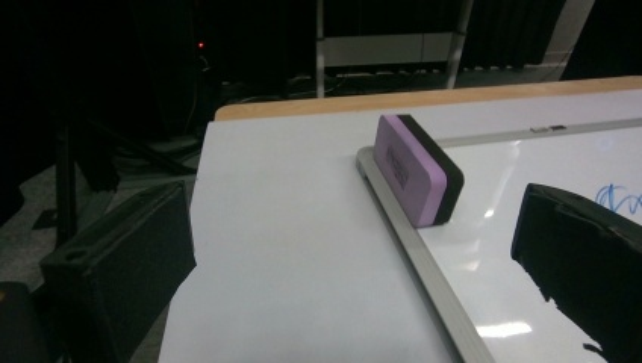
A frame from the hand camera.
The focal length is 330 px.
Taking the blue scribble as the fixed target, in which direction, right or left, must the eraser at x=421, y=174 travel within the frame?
right
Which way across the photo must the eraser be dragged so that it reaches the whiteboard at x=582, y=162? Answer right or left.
right
